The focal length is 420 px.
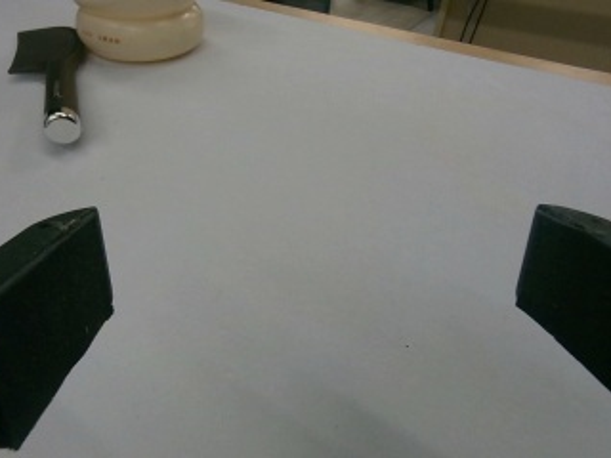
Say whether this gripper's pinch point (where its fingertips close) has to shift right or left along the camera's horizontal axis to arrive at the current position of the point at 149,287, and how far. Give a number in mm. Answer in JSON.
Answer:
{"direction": "left", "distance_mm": 65}

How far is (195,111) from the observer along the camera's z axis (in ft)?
0.892

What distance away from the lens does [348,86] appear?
315mm

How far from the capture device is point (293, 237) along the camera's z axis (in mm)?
191

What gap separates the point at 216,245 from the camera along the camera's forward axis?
0.602 ft

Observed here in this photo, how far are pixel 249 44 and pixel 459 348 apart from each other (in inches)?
12.50

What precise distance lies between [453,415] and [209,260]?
10.9cm

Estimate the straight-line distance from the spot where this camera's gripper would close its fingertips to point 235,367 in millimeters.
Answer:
56

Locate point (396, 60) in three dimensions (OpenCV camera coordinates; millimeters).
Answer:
(78, -146, 363)

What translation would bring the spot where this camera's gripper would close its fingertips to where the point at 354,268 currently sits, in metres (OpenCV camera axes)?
(0.018, 0.008, 0.068)

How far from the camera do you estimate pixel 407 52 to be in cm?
37.8

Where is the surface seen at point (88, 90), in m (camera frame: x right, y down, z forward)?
(-0.154, -0.098, 0.285)

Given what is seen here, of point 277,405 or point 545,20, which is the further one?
point 545,20

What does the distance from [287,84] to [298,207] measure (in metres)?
0.142

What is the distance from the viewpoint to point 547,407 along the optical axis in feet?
0.463

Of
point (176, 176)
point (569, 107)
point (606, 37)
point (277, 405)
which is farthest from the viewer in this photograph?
point (606, 37)

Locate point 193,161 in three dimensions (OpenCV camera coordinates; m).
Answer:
(-0.063, -0.038, 0.230)

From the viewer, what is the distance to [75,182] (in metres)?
0.209

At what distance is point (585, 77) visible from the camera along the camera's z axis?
407 mm

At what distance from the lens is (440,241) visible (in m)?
0.197

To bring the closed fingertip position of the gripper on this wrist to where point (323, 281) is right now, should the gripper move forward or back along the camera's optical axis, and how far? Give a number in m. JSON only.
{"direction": "forward", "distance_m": 0.060}

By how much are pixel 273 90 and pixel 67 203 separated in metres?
0.166

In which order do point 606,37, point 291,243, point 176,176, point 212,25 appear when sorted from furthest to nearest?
point 606,37 → point 212,25 → point 176,176 → point 291,243

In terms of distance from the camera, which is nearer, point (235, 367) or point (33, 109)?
point (235, 367)

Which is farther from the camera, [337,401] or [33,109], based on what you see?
[33,109]

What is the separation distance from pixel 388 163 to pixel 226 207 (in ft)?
0.326

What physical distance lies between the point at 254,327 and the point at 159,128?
0.157m
